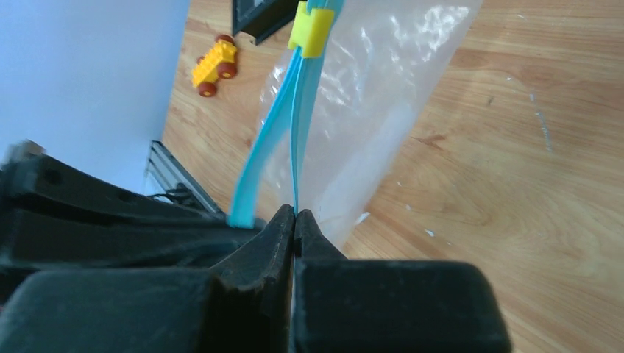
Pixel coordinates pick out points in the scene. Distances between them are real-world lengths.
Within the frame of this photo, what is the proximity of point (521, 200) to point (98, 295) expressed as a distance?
227mm

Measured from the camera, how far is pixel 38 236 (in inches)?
4.90

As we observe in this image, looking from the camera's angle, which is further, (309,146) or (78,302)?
(309,146)

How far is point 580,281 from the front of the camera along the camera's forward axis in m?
0.175

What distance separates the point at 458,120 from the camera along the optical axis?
229 millimetres

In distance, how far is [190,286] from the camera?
0.109 ft

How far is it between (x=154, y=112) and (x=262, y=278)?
739 mm

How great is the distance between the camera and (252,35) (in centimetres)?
41.5

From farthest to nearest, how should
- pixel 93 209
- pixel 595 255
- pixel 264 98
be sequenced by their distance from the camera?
pixel 264 98
pixel 595 255
pixel 93 209

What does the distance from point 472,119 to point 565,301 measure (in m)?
0.124

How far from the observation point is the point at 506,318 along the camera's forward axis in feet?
0.653

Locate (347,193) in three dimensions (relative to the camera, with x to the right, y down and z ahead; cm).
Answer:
(3.7, 1.8, 30.0)

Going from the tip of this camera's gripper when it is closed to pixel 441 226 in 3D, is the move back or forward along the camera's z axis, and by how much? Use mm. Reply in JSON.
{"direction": "forward", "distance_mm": 84}

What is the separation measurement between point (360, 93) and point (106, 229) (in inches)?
9.11

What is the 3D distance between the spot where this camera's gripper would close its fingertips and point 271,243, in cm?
5.3

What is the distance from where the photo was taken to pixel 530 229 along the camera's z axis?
0.634 feet

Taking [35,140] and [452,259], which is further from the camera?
[35,140]

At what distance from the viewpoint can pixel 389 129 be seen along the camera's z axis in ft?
0.889

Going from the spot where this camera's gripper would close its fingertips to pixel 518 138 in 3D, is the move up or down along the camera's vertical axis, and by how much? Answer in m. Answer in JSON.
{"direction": "up", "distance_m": 0.041}

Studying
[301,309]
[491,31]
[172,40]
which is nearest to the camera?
[301,309]

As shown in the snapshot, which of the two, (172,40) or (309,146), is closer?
(309,146)

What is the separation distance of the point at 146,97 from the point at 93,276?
0.750 metres

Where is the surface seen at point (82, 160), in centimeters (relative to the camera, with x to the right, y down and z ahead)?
(-47.6, -2.9, 65.9)

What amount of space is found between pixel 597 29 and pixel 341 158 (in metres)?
0.198

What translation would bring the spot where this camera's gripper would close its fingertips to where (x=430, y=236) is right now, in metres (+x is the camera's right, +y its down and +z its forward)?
(0.098, 0.029, 0.090)

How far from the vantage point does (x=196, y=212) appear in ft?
0.583

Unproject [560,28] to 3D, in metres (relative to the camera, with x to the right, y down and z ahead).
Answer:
(0.152, -0.088, 0.188)
